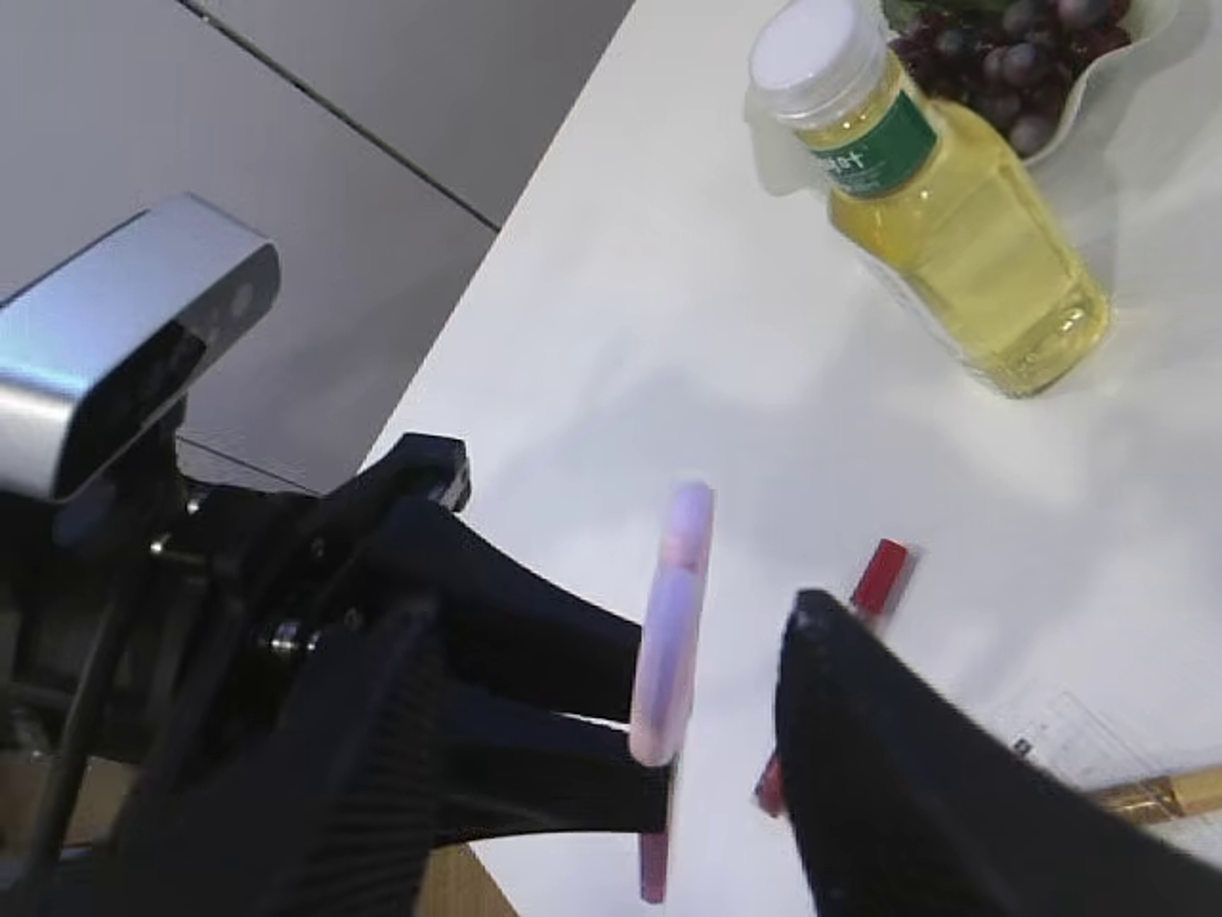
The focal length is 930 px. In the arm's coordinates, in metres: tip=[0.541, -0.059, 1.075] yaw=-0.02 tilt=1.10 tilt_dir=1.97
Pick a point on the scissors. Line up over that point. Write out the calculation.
Scissors: pixel (671, 614)
Where the gripper would land: (1134, 828)
Error right in the picture ≈ -0.009 m
Error up in the picture ≈ 0.010 m
Picture right, in the arm's axes = (cos(yaw), sin(yaw)) = (cos(-0.02), sin(-0.02)) = (1.000, -0.020)
Picture up, in the arm's axes = (-sin(yaw), cos(yaw)) = (0.020, 1.000)
Move = error right × picture right + error up × picture up = -0.009 × (1.000, -0.020) + 0.010 × (0.020, 1.000) = (-0.009, 0.010) m
New position = tip + move = (0.541, -0.059) + (-0.009, 0.010) = (0.532, -0.049) m
Distance to move = √((-0.009)² + 0.010²) = 0.013 m
Already lined up (within 0.02 m)? 0.013 < 0.02, so yes
